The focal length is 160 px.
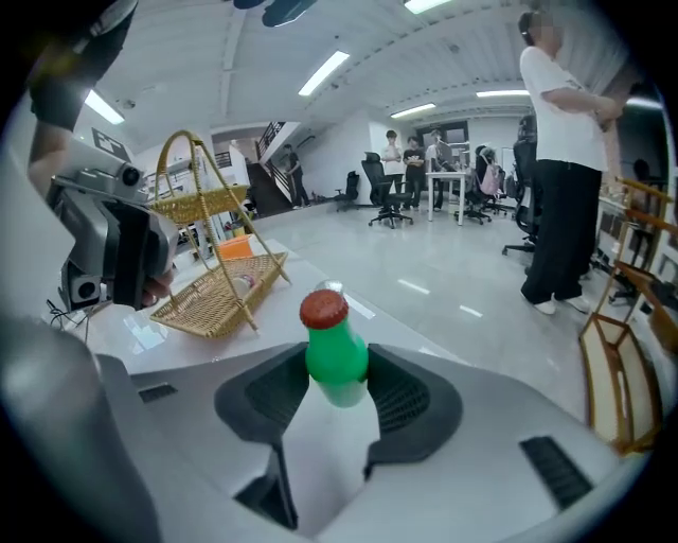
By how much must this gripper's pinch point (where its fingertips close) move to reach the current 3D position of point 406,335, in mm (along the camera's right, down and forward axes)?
(96, 35, 90)

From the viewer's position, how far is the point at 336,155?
14.484 feet

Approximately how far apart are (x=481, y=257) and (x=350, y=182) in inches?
159.91

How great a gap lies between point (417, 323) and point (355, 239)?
1.443 metres

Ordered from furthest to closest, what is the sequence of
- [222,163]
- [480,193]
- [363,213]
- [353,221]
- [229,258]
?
[222,163], [363,213], [353,221], [480,193], [229,258]

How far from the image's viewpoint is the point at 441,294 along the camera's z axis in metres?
0.876

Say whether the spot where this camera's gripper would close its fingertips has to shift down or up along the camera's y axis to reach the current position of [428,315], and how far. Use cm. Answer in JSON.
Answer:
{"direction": "down", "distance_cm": 18.5}

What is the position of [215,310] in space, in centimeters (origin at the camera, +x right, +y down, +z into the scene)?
(-23.5, 7.6, 25.5)

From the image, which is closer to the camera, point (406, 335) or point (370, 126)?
point (406, 335)

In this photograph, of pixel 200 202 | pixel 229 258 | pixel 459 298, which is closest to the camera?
pixel 200 202

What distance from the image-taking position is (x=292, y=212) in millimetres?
4001

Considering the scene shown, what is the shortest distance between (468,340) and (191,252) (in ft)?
12.475

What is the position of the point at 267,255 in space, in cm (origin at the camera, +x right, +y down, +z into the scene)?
(-18.0, -3.7, 37.9)

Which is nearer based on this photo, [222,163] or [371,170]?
[371,170]

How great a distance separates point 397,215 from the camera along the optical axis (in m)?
2.360

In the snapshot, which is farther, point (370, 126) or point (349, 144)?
point (349, 144)

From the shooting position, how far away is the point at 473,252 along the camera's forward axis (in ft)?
4.123

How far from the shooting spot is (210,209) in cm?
20.4

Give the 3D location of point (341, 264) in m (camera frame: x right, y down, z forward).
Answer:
(0.018, -0.048, 1.424)

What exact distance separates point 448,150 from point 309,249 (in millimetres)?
2885

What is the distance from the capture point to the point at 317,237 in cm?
236.1

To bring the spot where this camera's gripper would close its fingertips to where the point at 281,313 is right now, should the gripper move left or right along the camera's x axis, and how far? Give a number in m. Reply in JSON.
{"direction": "left", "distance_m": 0.096}

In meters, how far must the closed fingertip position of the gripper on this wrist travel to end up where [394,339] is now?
0.126

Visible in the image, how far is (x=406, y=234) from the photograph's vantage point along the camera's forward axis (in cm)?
190.0

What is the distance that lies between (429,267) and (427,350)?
1.161 metres

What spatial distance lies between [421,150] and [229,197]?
154.66 inches

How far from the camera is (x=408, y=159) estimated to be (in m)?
2.838
